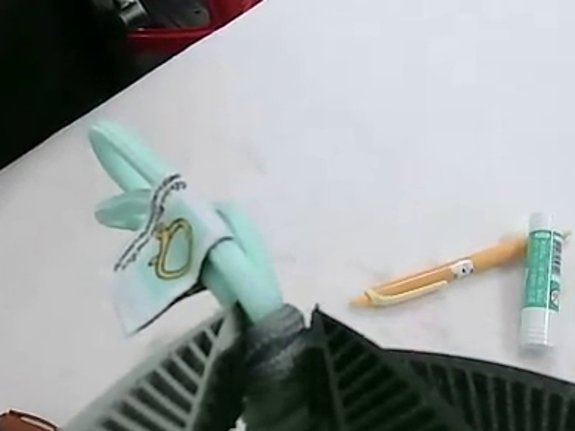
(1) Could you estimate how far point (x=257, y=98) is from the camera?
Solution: 21.1 inches.
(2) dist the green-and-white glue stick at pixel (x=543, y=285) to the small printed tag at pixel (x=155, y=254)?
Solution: 12.1 inches.
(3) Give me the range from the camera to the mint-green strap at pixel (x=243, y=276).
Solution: 5.3 inches.
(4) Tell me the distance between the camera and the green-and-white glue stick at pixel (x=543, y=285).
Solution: 15.5 inches.
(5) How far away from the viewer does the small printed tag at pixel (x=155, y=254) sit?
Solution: 5.8 inches.
